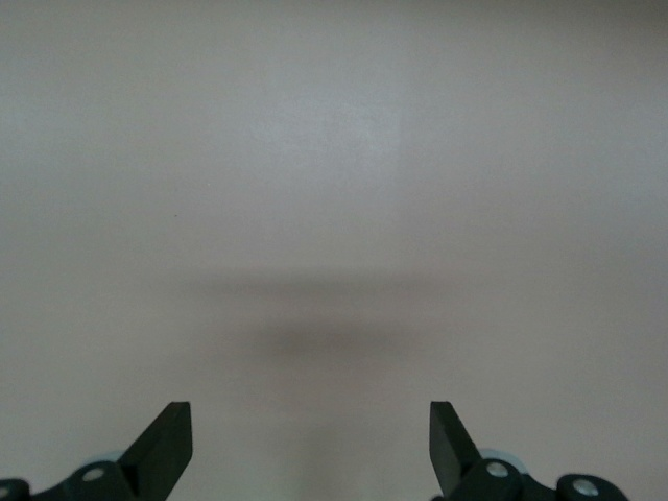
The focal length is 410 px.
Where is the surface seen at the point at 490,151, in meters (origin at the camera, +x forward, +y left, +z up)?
(0.576, -0.218, 0.147)

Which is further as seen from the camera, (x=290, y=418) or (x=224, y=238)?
(x=290, y=418)

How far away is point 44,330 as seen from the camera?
609 millimetres

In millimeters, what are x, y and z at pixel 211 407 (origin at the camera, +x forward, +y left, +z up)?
(636, 199, -241)

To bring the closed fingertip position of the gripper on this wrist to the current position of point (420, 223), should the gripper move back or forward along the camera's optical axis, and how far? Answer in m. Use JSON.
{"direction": "forward", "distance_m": 0.432}

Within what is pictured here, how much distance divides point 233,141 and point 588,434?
2.370 feet

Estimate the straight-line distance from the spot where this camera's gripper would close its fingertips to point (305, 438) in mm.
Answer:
539

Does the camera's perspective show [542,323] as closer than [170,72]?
No

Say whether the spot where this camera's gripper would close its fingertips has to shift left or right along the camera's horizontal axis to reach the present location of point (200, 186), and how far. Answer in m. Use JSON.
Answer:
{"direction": "left", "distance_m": 0.185}

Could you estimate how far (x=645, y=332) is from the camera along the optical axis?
2.054 ft

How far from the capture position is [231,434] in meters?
0.644

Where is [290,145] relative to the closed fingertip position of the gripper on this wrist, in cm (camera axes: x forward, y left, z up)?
(40.8, 5.6, 21.7)

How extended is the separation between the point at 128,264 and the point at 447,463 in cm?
58.5

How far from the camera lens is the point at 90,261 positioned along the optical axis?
23.38 inches

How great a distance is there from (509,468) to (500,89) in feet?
1.872

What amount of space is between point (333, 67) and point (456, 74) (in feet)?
0.559

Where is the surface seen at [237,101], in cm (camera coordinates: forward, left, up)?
(55.9, 13.8, 21.3)

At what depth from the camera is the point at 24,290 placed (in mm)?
599

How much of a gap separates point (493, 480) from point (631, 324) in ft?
2.209

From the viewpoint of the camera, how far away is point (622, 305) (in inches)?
24.33

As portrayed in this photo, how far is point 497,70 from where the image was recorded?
556mm

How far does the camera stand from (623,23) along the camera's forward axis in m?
0.548

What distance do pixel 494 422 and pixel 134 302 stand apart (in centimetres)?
59.5

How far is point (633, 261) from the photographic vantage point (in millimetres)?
606

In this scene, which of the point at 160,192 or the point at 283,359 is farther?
the point at 283,359
